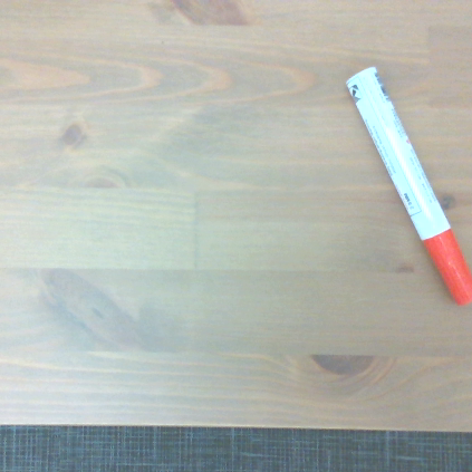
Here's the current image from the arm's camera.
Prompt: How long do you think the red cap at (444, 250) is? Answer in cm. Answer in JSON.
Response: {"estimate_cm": 3.9}

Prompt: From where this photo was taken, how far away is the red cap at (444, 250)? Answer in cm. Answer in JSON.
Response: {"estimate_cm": 35.5}

